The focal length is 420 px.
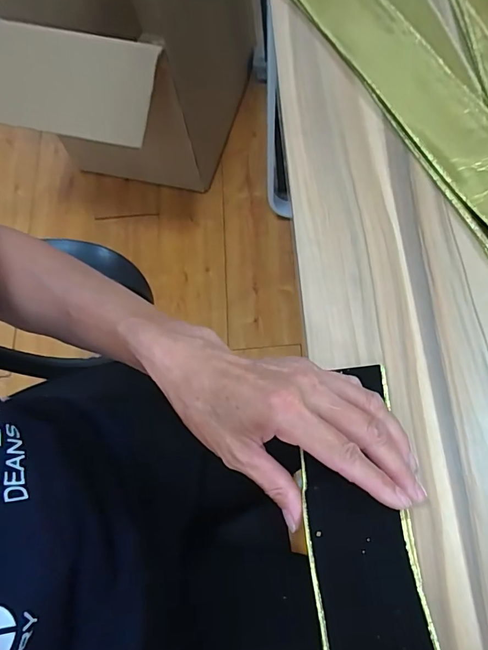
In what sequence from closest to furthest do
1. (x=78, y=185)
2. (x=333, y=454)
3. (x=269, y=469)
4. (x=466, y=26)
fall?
(x=333, y=454) < (x=269, y=469) < (x=466, y=26) < (x=78, y=185)

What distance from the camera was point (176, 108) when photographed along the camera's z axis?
122.1cm

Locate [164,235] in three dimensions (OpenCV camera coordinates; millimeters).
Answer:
(-229, -239, 1472)

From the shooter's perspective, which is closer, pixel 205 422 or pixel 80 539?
pixel 205 422

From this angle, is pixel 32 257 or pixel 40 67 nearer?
pixel 32 257

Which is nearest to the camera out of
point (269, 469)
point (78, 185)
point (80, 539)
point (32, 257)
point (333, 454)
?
point (333, 454)

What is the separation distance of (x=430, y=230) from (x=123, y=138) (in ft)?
3.952

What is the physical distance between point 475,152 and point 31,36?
1267 millimetres

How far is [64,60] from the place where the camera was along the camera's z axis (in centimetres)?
130.0

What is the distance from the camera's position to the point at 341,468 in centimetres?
20.3

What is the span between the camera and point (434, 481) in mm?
227

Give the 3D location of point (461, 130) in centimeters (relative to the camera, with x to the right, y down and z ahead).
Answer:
(17.4, -14.2, 35.4)

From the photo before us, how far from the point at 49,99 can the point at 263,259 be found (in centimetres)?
68.2

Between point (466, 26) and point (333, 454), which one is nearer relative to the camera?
point (333, 454)

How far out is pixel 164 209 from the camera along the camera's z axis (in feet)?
4.839

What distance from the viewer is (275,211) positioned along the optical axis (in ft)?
4.477

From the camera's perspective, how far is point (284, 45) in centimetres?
46.6

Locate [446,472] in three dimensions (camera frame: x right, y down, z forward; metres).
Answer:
(0.125, 0.092, 0.230)

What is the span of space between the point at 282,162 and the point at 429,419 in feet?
3.541

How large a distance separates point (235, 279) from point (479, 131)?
3.470ft

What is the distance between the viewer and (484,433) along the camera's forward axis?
0.241 metres

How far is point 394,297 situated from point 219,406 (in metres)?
0.149

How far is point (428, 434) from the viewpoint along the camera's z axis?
24.2 cm
